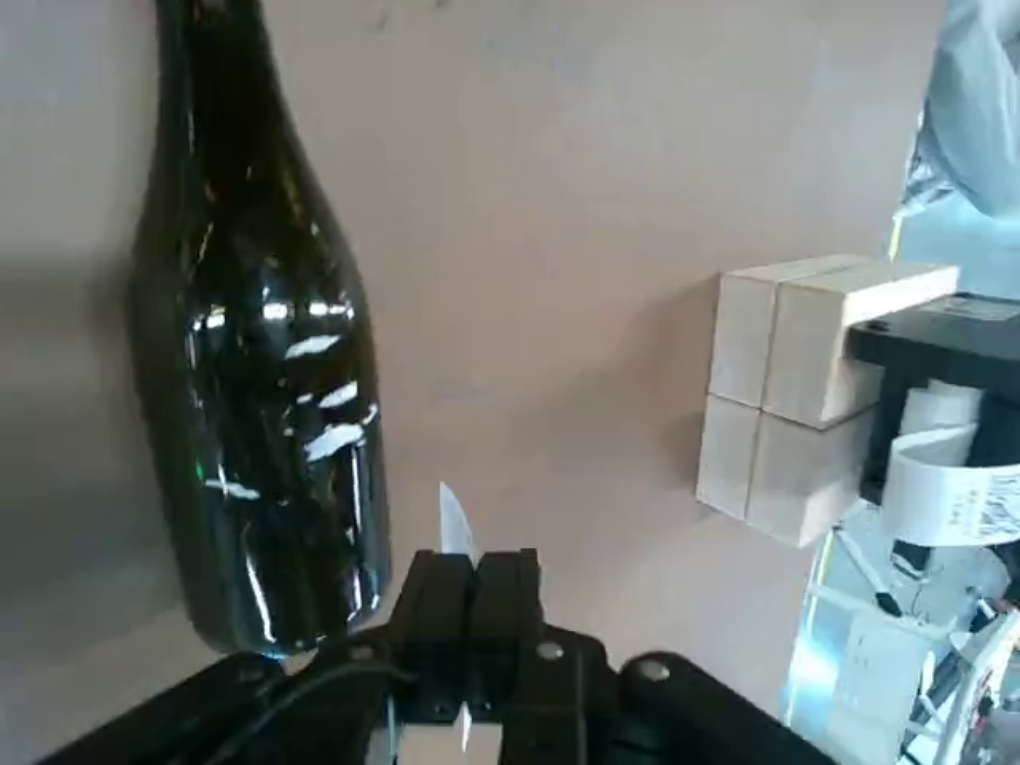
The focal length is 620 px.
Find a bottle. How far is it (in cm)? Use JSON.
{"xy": [263, 383], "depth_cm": 20.1}
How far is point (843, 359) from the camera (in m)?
0.419
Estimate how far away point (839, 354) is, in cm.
41.5
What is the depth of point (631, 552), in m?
0.505
